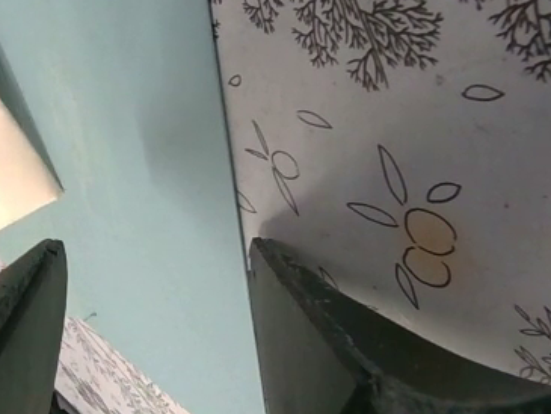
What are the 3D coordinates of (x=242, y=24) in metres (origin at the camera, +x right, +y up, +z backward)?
(-0.006, 0.034, -0.120)

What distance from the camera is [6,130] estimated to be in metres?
0.200

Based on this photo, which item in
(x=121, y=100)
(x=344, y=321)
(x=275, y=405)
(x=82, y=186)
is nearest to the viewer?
(x=344, y=321)

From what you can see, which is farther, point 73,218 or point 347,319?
point 73,218

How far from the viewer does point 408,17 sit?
3.81 inches

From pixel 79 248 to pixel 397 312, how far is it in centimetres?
13.9

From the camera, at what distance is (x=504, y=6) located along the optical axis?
8.7cm

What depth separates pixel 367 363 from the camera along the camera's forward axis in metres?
0.082

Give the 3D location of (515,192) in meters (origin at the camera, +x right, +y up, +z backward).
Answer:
(0.034, 0.002, -0.101)

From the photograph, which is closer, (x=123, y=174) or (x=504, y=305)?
(x=504, y=305)

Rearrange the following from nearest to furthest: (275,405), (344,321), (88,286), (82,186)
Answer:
1. (344,321)
2. (275,405)
3. (82,186)
4. (88,286)

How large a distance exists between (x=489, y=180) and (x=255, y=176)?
0.171 ft

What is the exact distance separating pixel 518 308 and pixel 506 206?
0.062ft

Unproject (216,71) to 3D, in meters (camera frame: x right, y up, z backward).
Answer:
(-0.012, 0.027, -0.131)

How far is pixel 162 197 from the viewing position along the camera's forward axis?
17.1cm

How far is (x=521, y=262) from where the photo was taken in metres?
0.107

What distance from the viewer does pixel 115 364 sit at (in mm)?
278

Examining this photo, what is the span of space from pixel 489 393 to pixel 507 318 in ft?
0.155

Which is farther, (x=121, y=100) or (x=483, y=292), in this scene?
(x=121, y=100)

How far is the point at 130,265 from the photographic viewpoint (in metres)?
0.209

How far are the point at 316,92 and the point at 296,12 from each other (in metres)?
0.015

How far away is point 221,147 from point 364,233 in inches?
1.45

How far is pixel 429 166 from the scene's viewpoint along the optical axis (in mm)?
109
